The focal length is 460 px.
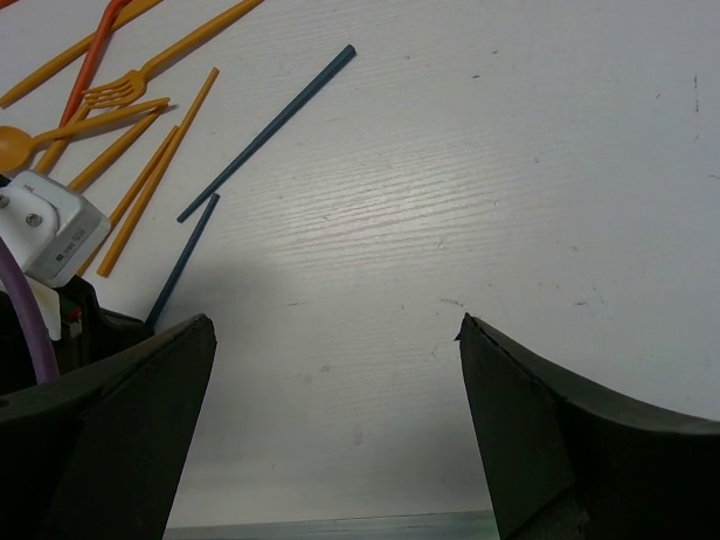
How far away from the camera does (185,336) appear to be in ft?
0.41

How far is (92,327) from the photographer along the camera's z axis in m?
0.27

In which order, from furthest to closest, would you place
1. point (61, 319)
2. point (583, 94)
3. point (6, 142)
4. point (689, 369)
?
1. point (6, 142)
2. point (583, 94)
3. point (689, 369)
4. point (61, 319)

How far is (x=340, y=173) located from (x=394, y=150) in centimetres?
4.3

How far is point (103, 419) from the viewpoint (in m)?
0.08

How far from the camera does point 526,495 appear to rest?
9.3cm

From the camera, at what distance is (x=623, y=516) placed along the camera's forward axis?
0.06 meters

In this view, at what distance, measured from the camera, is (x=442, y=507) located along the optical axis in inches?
12.22

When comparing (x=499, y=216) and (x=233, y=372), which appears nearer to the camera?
(x=499, y=216)

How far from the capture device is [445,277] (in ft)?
1.05

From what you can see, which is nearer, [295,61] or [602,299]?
[602,299]

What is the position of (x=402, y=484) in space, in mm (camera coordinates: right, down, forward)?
(30, 149, 316)

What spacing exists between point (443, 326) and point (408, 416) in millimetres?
67

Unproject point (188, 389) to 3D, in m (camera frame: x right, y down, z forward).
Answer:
(-0.048, 0.033, 0.126)

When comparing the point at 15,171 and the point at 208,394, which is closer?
the point at 208,394

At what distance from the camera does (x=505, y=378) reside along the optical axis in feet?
0.35

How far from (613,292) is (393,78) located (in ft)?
0.70

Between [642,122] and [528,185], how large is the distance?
3.31 inches

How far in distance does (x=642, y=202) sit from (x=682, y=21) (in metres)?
0.12

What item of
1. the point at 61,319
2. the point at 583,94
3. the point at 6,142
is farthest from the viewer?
the point at 6,142

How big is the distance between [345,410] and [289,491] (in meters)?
0.07

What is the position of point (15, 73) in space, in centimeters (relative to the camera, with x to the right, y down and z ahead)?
(-29.9, -17.1, 39.2)

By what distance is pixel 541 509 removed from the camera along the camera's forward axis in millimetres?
85
